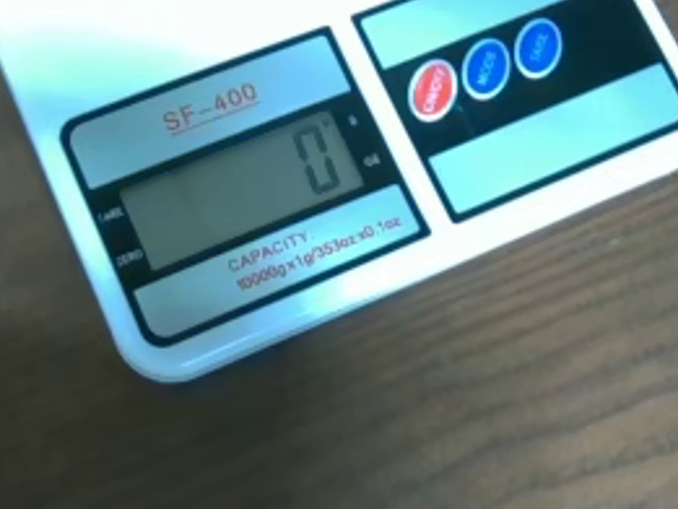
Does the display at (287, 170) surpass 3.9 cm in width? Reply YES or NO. NO
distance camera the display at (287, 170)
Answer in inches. Estimated at 7.5 in.
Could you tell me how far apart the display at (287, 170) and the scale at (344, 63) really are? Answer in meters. Around 0.030 m.
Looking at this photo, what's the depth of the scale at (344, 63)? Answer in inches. It's roughly 7.8 in from the lens.
